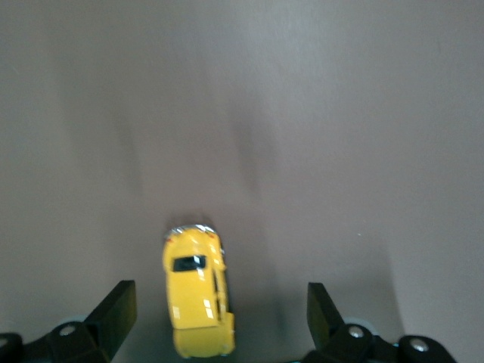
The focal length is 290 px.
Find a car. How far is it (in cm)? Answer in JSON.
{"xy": [198, 303], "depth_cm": 21.4}
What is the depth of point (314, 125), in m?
0.234
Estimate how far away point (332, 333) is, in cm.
11.1
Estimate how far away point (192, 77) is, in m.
0.233
